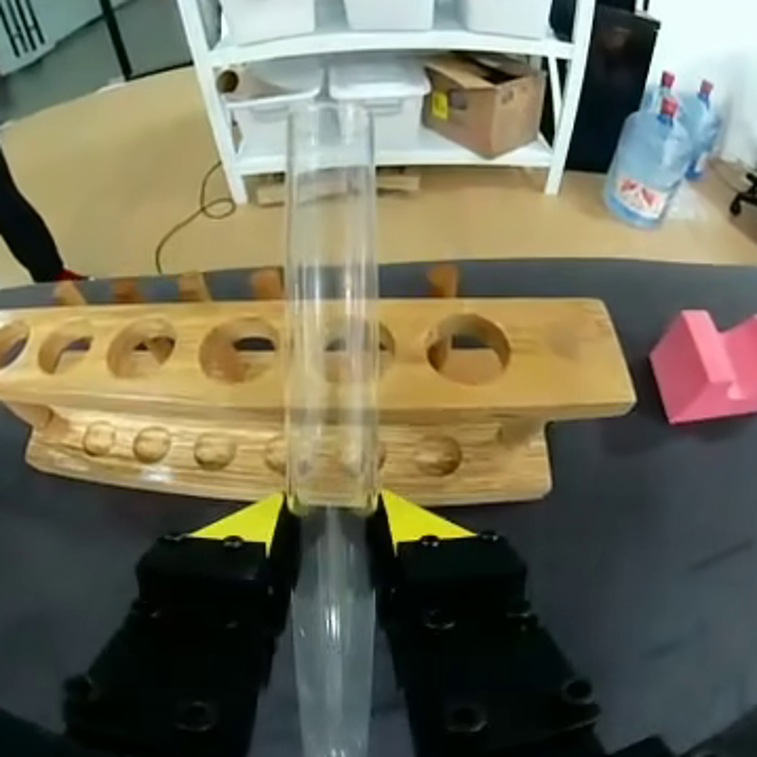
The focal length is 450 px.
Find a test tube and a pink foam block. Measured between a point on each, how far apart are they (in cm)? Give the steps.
Test tube: at (330, 159), depth ≈ 9.9 cm
Pink foam block: at (692, 348), depth ≈ 15.9 cm
Gap in the image plane ≈ 16.9 cm
Depth gap = 15.9 − 9.9 = 6.0 cm
Straight-line distance = √(gap in the image plane² + depth gap²) = √(16.9² + 6.0²) = 17.9 cm
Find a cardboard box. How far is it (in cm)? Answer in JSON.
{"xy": [486, 102], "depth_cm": 116.3}
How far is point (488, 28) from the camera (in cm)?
99.1
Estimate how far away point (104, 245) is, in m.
1.52
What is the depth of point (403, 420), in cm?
10.4
